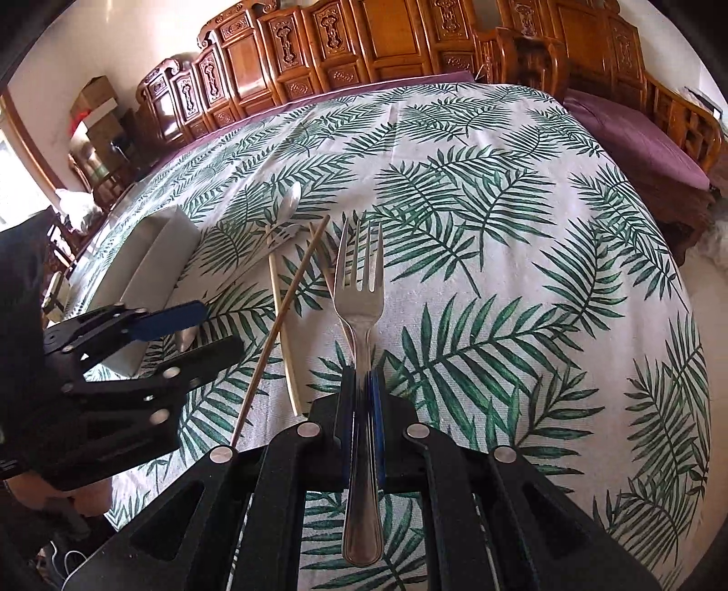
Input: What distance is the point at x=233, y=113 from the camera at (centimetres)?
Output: approx. 109.9 cm
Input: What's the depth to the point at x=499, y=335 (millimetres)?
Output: approx. 155 mm
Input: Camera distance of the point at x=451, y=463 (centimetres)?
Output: approx. 6.3 cm
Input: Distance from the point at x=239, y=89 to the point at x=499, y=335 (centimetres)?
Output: approx. 156.3 cm
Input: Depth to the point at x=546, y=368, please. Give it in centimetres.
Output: approx. 13.6 cm
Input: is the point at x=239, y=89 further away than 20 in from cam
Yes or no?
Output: yes
